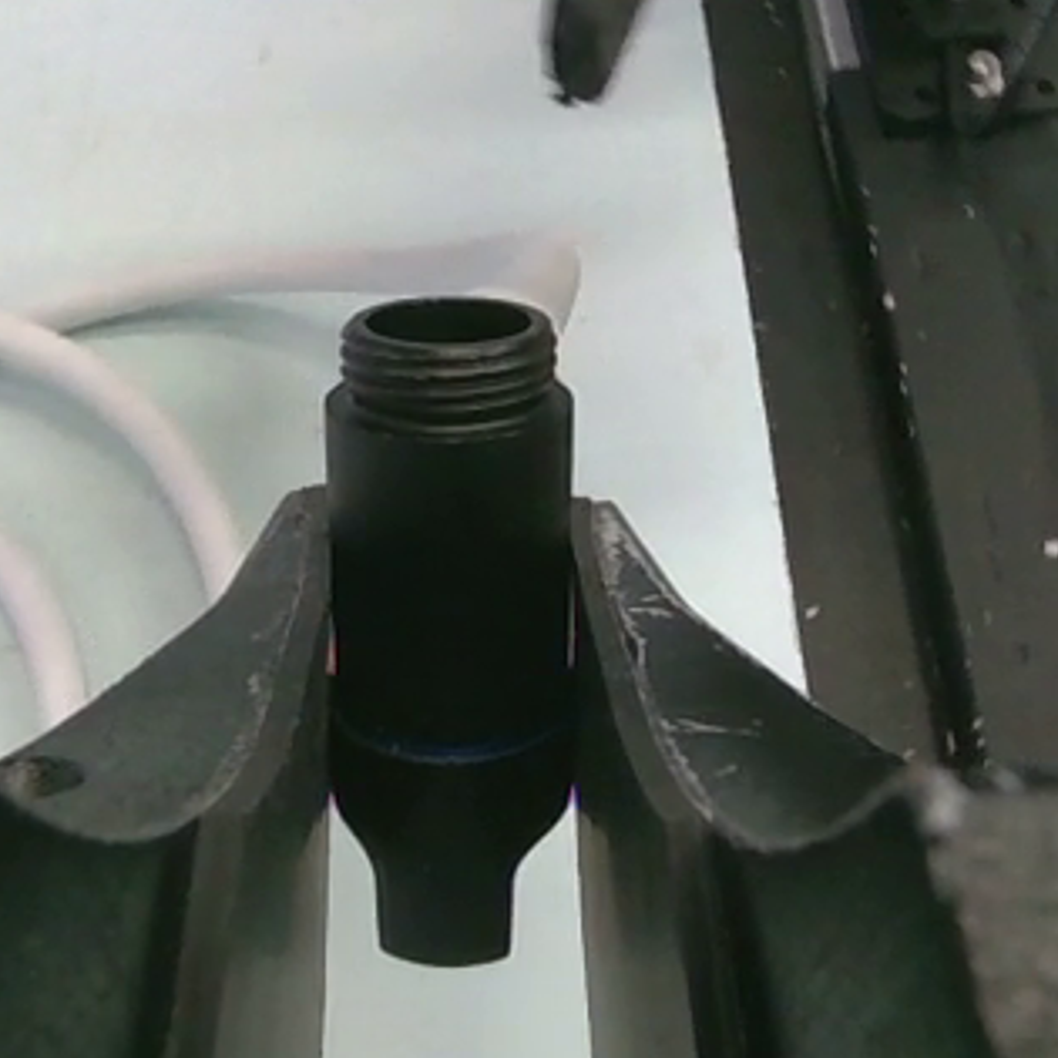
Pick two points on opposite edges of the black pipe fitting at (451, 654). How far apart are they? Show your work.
Real size ≈ 6.6 cm
Edge pixels: (446, 300), (456, 965)
Size in pixels = sqrt((456 - 446)^2 + (965 - 300)^2) = 665 px
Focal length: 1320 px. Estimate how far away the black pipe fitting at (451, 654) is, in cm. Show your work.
Distance from the camera = focal length * real size / size in pixels = 1320 * 6.6 / 665 = 13.1 cm
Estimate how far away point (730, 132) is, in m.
0.476
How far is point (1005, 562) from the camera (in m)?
0.368
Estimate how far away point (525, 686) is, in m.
0.127
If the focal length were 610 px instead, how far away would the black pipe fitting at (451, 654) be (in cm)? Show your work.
Distance from the camera = focal length * real size / size in pixels = 610 * 6.6 / 665 = 6.1 cm
